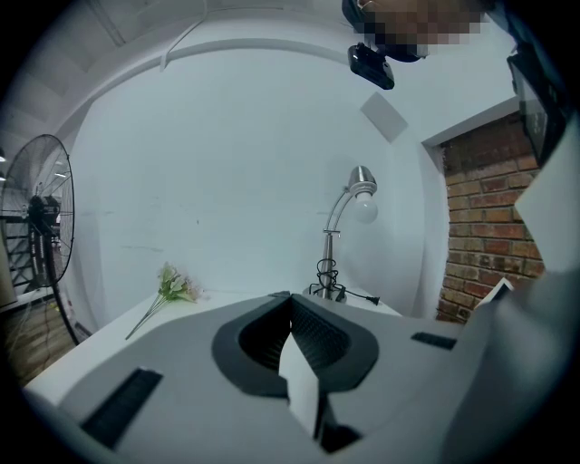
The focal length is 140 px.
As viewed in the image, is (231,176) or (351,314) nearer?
(351,314)

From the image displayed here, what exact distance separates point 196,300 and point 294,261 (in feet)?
1.175

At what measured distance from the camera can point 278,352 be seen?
0.271 ft

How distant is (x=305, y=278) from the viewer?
1.597ft

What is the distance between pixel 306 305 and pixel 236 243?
0.414 meters

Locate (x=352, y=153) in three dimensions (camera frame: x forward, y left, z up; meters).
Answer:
(0.511, -0.268, 0.328)

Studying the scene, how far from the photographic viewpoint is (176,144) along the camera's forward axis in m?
0.402

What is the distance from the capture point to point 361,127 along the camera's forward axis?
0.518 meters

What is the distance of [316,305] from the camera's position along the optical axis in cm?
8.5

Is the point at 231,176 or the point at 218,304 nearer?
the point at 218,304

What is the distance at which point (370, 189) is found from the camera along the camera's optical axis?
23.7 cm

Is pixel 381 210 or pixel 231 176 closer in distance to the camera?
pixel 231 176

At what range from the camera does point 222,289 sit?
44.3 cm

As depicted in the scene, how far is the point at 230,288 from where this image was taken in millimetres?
447

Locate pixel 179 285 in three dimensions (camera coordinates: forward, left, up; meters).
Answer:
(0.340, 0.342, -0.173)

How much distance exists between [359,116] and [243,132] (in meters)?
0.558

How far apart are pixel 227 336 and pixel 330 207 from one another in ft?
1.644

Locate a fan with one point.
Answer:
(41, 227)
